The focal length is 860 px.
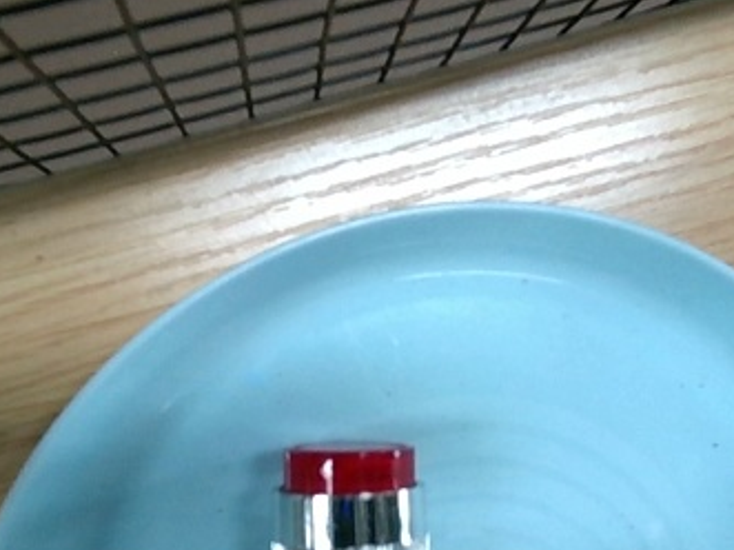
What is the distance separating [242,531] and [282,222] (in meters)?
0.060

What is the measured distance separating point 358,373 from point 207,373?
28 millimetres

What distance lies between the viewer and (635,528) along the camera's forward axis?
0.169 m

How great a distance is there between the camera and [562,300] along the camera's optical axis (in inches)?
6.60

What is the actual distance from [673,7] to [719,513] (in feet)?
0.348

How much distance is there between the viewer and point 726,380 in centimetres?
17.1

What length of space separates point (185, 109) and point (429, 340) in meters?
0.060

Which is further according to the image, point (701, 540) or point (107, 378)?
point (701, 540)

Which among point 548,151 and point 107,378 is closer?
point 107,378

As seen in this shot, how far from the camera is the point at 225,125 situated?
0.168m

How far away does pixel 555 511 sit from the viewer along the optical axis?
0.168m

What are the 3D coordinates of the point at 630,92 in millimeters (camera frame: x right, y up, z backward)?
(55, 38, -181)

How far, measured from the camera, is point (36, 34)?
106 mm

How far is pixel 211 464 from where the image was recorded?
15.9 cm

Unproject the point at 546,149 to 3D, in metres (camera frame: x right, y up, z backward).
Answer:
(0.037, 0.025, -0.178)

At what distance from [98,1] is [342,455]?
0.256 feet

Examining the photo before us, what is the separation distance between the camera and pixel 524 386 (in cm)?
16.7

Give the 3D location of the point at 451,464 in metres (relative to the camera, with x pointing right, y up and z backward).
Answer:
(0.017, -0.037, -0.166)

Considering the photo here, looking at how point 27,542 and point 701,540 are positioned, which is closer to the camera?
point 27,542

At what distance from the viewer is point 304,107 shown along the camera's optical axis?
0.566 feet

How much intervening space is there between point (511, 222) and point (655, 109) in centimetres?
4.8
